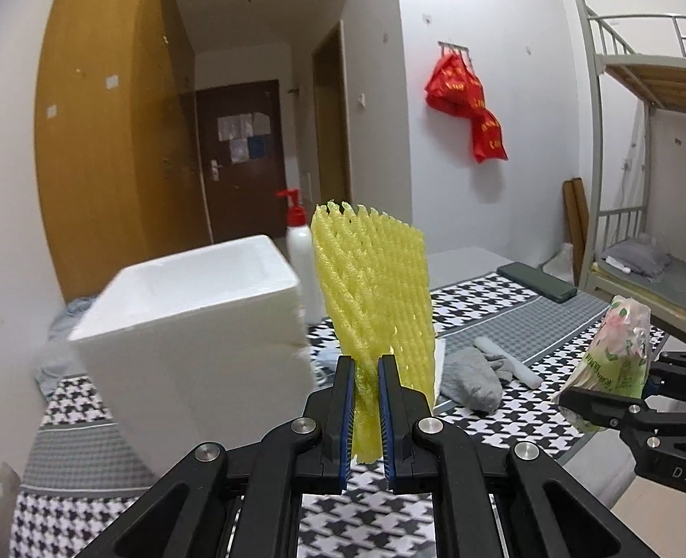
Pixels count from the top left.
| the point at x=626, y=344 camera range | 0.108 meters |
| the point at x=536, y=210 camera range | 1.779 meters |
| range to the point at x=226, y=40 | 2.656 meters |
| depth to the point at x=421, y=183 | 1.449 meters |
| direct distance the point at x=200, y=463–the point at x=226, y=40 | 4.045 meters |
